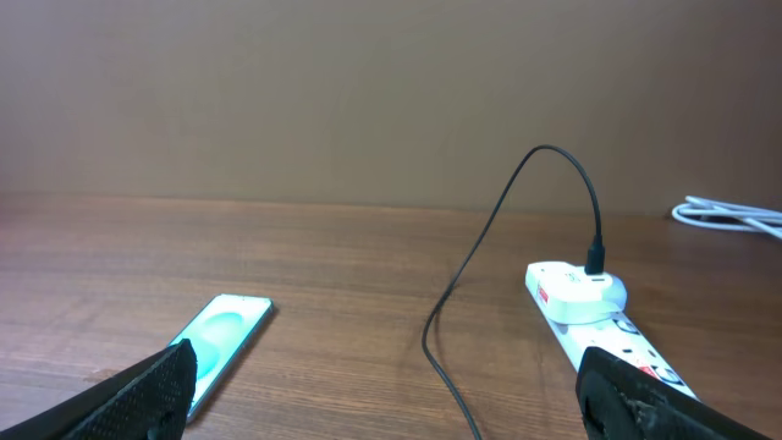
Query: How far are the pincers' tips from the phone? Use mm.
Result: approximately 327 mm
